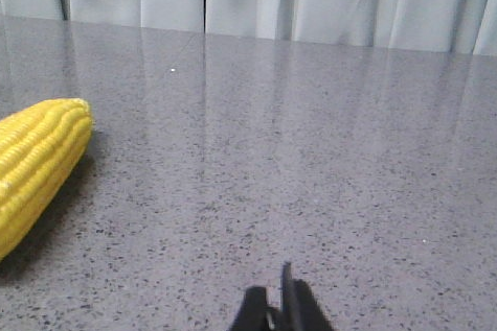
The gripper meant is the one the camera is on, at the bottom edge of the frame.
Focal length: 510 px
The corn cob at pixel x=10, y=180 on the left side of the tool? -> yes
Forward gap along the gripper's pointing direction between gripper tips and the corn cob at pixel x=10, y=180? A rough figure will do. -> Along the tool axis, the corn cob at pixel x=10, y=180 sits beyond the tool tip by 13 centimetres.
